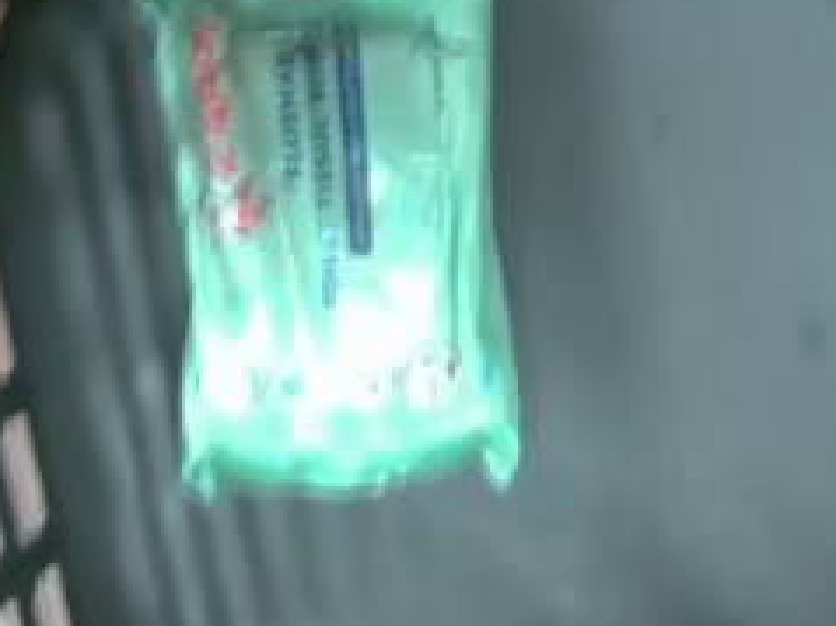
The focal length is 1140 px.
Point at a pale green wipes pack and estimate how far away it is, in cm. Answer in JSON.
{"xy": [323, 36], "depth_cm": 23.2}
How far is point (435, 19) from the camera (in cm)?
23.4
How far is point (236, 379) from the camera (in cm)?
24.8
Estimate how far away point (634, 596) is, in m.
0.274
